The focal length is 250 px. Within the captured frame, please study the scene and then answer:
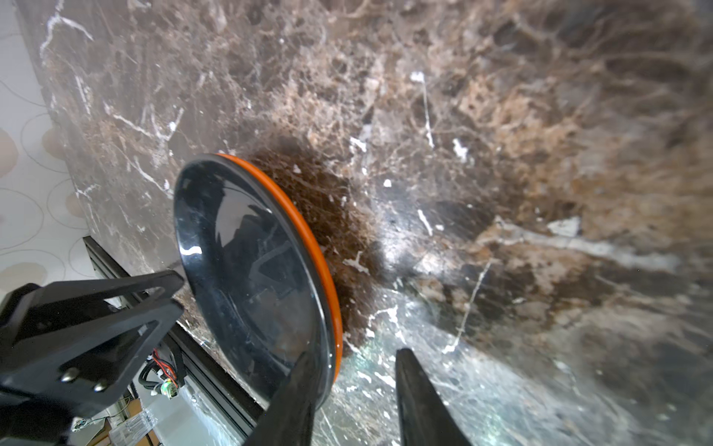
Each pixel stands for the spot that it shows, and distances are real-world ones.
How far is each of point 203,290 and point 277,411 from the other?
16.0cm

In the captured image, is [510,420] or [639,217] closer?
[639,217]

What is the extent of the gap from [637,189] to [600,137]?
15 mm

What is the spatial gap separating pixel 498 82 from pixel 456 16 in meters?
0.023

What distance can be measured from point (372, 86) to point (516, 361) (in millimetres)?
110

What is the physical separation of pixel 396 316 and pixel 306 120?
95 millimetres

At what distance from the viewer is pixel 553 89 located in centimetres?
6.7

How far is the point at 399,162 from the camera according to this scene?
97 millimetres

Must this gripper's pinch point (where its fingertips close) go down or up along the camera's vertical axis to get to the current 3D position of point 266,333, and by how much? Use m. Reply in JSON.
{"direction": "down", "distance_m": 0.023}

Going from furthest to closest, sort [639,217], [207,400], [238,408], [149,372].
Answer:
[149,372]
[207,400]
[238,408]
[639,217]

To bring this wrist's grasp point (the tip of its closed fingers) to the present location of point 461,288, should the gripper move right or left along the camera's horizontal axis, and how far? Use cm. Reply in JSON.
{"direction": "right", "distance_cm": 4.1}

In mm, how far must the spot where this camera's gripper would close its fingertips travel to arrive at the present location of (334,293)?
28

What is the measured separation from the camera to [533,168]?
2.92 inches

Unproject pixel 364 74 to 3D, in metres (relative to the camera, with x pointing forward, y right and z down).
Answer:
(0.095, 0.003, -0.052)

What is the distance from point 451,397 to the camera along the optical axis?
11.2cm

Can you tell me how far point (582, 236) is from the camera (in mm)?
72

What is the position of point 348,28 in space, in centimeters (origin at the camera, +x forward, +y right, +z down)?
(9.4, -0.3, -6.7)

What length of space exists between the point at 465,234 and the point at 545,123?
0.127 feet

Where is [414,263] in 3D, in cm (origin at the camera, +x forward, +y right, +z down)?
(10.5, 2.4, 1.7)

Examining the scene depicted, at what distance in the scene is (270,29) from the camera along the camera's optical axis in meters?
0.114

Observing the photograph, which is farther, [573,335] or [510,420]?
[510,420]

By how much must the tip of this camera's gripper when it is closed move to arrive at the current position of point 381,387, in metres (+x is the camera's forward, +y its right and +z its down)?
(0.042, 0.015, 0.035)

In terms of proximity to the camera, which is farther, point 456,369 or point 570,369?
point 456,369

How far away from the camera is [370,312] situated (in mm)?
126

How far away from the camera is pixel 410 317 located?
4.44 inches

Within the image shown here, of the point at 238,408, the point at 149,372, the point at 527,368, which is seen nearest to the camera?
the point at 527,368

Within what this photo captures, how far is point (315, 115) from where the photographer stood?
11.3 centimetres
